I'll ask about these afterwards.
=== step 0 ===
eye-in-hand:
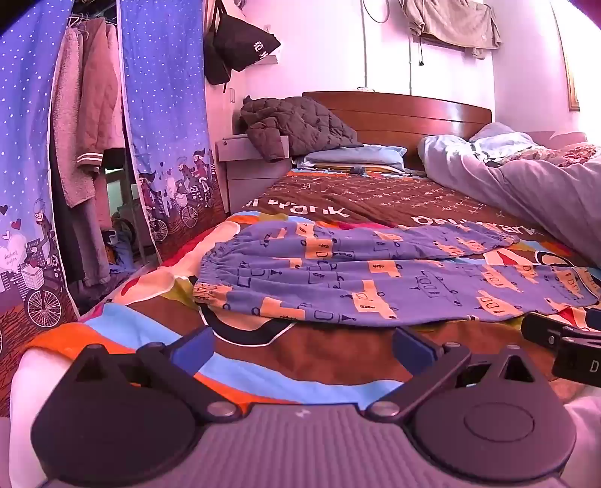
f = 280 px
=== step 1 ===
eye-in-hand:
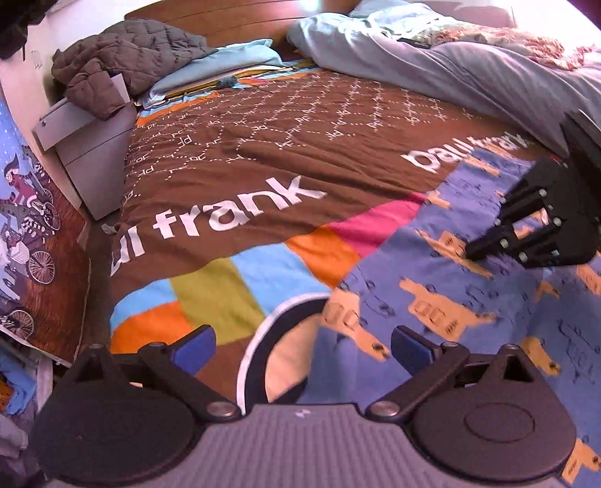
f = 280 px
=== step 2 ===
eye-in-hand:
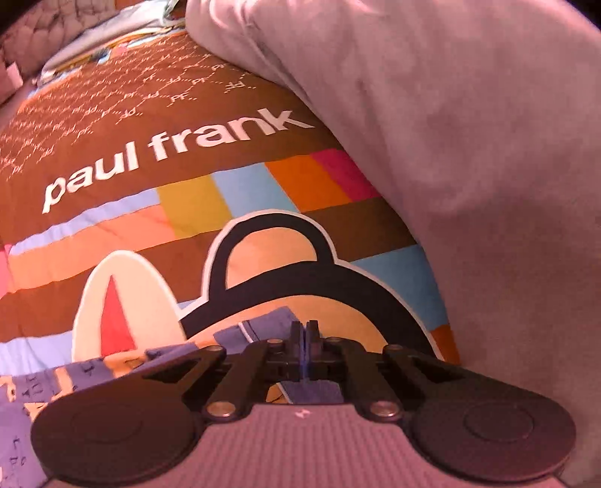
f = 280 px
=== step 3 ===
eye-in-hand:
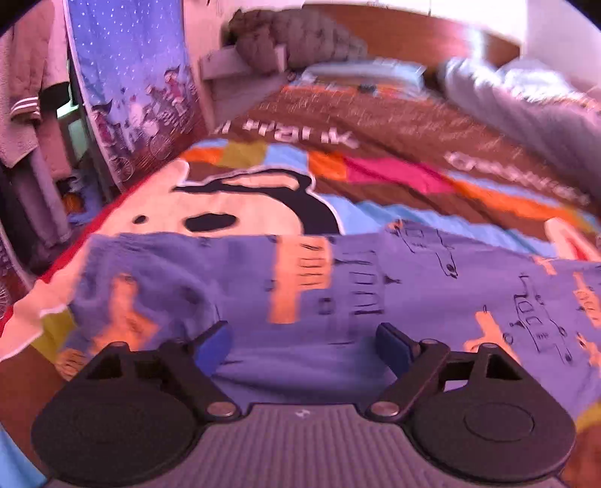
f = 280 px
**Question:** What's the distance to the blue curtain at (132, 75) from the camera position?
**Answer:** 0.569 meters

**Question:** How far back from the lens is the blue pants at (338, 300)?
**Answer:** 0.167 meters

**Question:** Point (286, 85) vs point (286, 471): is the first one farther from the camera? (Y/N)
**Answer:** Y

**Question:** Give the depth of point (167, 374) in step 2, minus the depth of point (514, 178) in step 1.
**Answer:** -0.254 meters

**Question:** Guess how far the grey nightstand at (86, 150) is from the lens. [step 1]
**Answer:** 0.784 meters

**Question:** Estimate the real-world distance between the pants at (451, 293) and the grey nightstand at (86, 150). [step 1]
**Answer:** 1.229 meters

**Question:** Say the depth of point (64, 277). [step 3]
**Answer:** 0.153 meters

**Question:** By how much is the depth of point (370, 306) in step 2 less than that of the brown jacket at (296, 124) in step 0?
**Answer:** 1.165 meters

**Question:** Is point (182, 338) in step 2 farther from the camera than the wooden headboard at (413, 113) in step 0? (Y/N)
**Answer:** N

